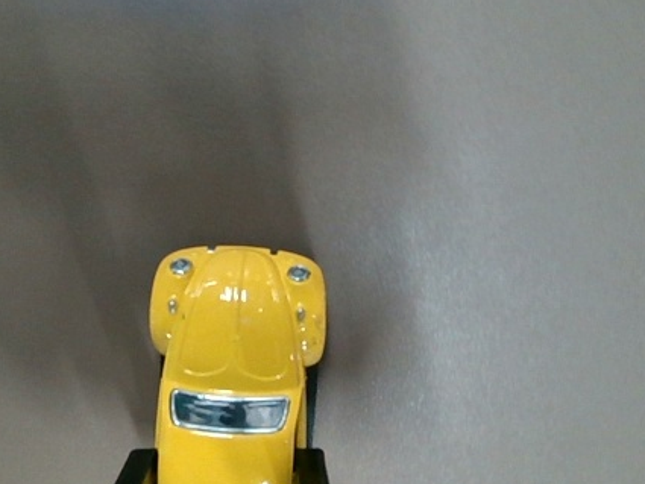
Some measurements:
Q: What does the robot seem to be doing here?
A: Gripping a toy car
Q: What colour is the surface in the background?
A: The surface is a brownish grey.
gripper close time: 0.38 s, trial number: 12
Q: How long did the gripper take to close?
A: 0.38 s
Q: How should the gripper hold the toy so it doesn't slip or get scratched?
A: Gently, by both sides of its body
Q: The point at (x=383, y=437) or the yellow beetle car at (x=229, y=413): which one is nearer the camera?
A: the yellow beetle car at (x=229, y=413)
